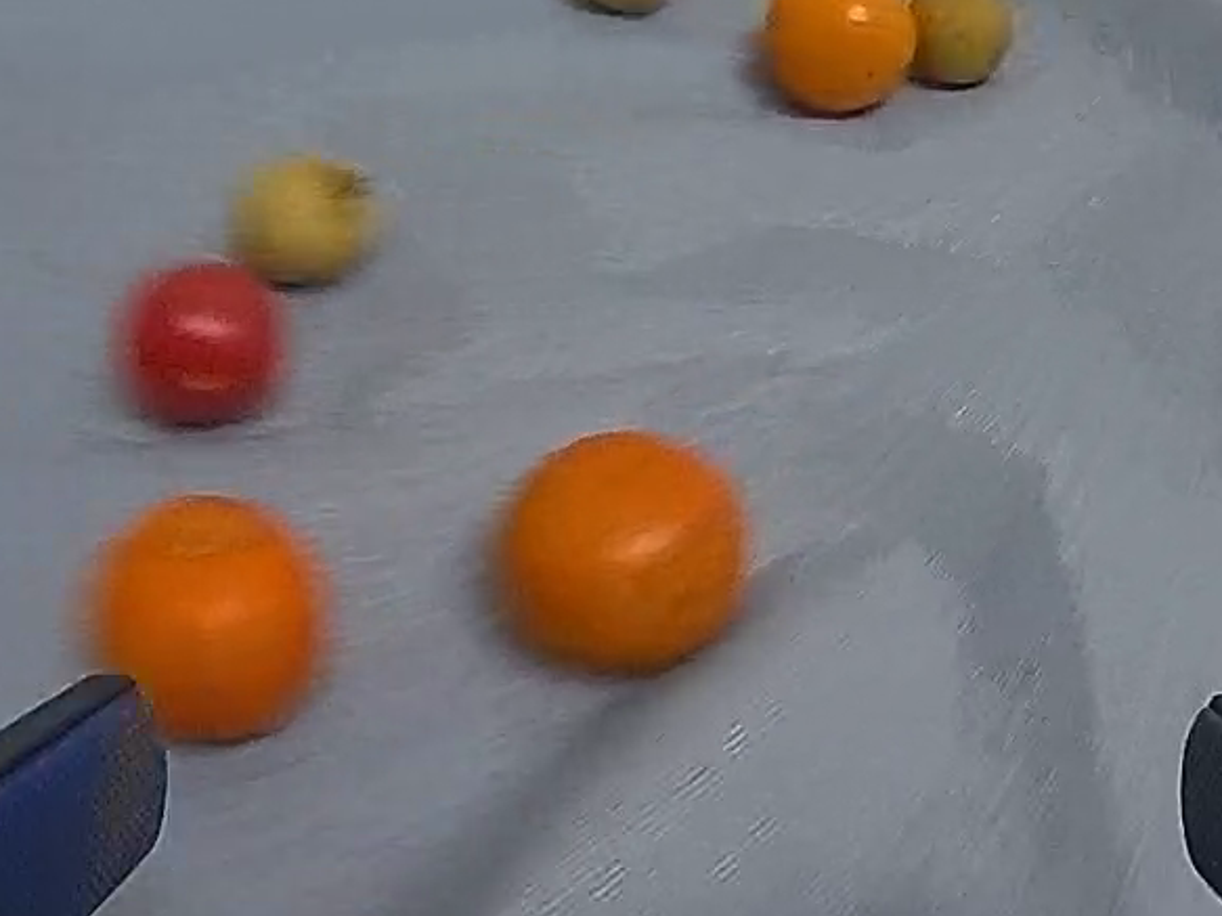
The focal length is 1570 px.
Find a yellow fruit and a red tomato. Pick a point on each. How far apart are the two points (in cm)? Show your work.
Yellow fruit: at (311, 214), depth ≈ 29.6 cm
Red tomato: at (193, 328), depth ≈ 26.7 cm
Offset in the image plane ≈ 2.6 cm
Depth offset = 29.6 - 26.7 = 2.9 cm
Straight-line distance = √(offset in the image plane² + depth offset²) = √(2.6² + 2.9²) = 3.9 cm
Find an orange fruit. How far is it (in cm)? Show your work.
Position in the image: (625, 535)
Opposite edges: (496, 537), (744, 565)
Span in the image = √((744 - 496)² + (565 - 537)²) = 250 px
True span ≈ 3.8 cm
Distance = focal length · true span / span in the image = 1570 · 3.8 / 250 = 23.9 cm
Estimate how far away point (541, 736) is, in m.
0.225
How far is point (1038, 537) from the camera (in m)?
0.254
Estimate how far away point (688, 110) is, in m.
0.349
